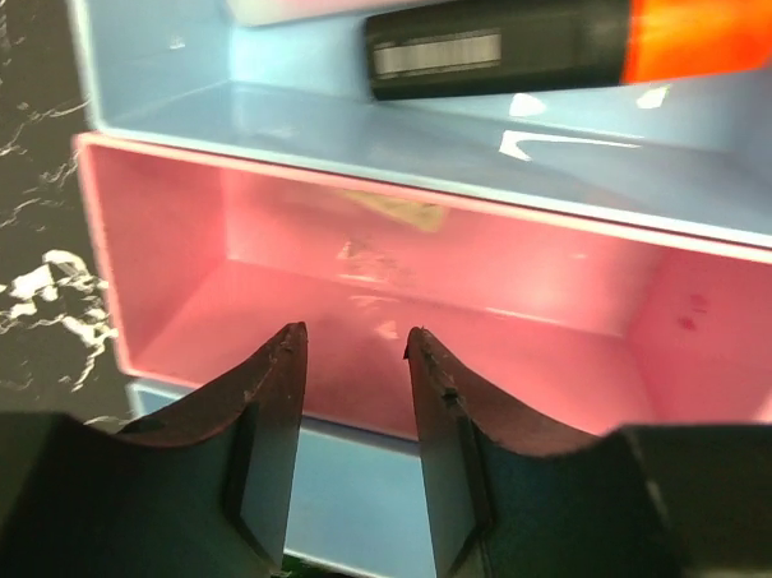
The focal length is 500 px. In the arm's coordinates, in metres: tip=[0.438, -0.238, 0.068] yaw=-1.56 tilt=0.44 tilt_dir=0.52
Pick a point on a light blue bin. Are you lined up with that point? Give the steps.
Light blue bin: at (665, 156)
Spot straight below the gripper: (389, 269)
Error right in the picture ≈ 0.083 m
Error up in the picture ≈ 0.051 m
Picture right, in the arm's axes = (cos(yaw), sin(yaw)) = (cos(-1.56), sin(-1.56)) = (0.011, -1.000)
Picture up, in the arm's axes = (-sin(yaw), cos(yaw)) = (1.000, 0.011)
Move = error right * picture right + error up * picture up = 0.083 * (0.011, -1.000) + 0.051 * (1.000, 0.011) = (0.052, -0.082) m
Goal = tip + move = (0.438, -0.238) + (0.052, -0.082) = (0.490, -0.320) m
Length of the move = sqrt(0.052^2 + (-0.082)^2) = 0.097 m
Lined up (within 0.02 m)? 0.097 >= 0.02, so no
